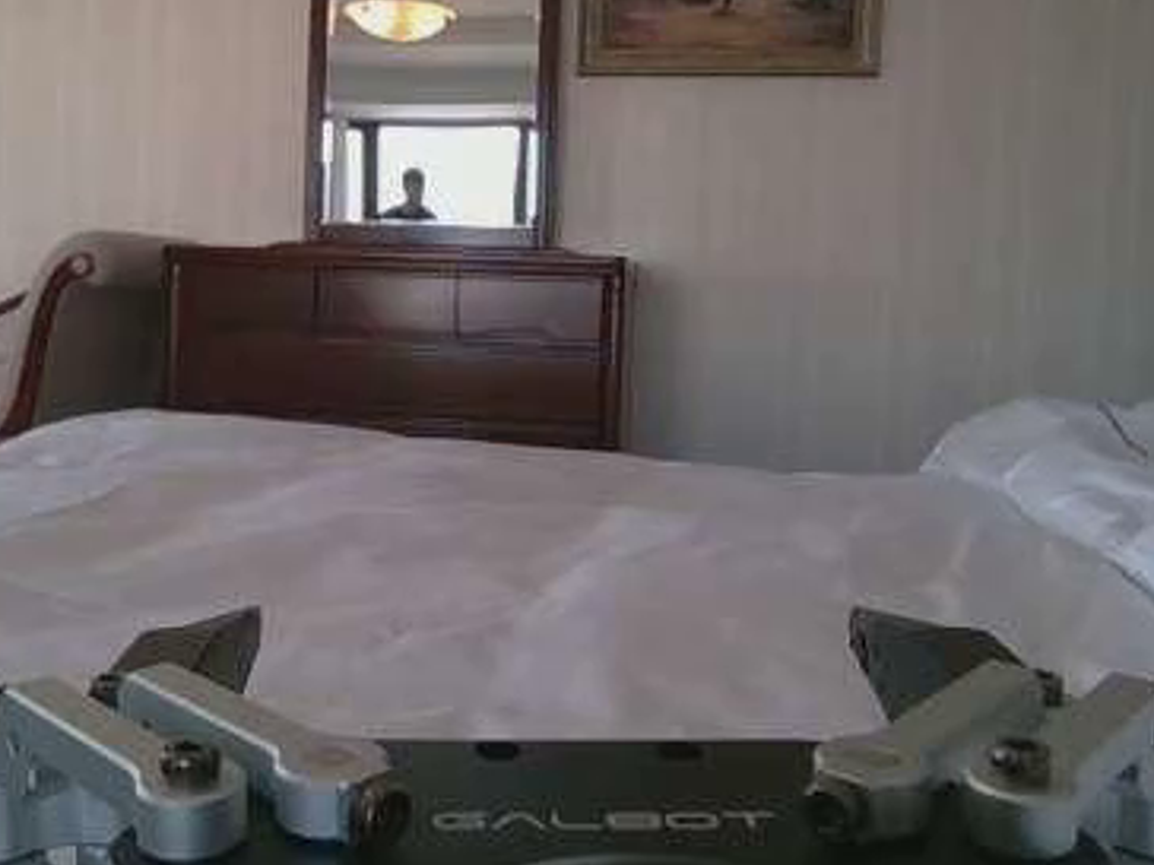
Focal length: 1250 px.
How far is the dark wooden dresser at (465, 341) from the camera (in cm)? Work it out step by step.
Real span ~ 112.1 cm
Endpoints: (174, 321), (623, 353)
Span in pixels = sqrt((623 - 174)**2 + (353 - 321)**2) = 450 px
Depth = focal length * real span / span in pixels = 1250 * 112.1 / 450 = 311.4 cm
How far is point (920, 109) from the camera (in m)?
3.236
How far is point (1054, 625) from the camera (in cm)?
71.2
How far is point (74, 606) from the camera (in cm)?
69.9
